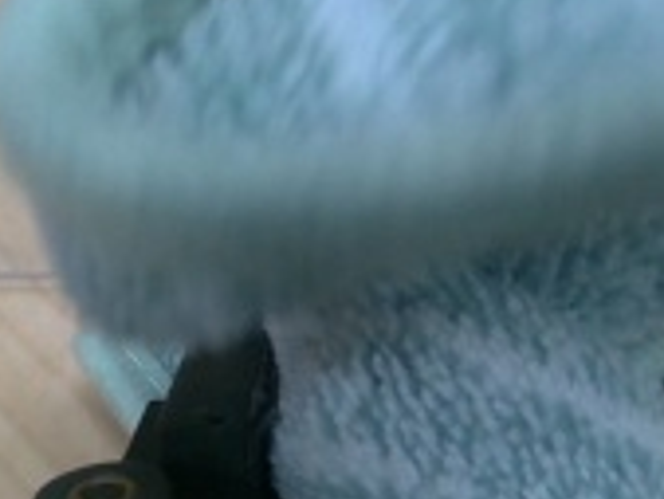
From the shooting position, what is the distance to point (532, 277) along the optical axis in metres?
0.07

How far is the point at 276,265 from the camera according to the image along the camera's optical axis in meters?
0.08

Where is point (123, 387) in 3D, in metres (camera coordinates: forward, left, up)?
(0.117, 0.028, -0.019)

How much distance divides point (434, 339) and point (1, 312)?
83 mm

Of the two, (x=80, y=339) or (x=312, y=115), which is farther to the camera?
(x=80, y=339)

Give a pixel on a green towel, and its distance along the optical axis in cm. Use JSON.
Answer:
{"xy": [618, 127], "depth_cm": 6.2}

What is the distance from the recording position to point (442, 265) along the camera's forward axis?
7.4cm

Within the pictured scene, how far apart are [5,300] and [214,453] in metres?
0.07

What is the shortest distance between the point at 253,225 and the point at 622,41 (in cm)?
3.3

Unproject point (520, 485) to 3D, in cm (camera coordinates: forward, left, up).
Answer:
(6.5, -1.5, -1.8)

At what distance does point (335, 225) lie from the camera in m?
0.07

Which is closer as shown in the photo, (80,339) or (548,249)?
(548,249)

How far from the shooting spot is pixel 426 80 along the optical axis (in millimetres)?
68

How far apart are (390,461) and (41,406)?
7.5cm

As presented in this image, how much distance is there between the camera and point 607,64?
0.202 ft

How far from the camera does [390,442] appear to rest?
0.224 ft

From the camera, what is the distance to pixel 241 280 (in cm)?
7.8

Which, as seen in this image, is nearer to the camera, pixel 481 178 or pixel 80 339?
pixel 481 178
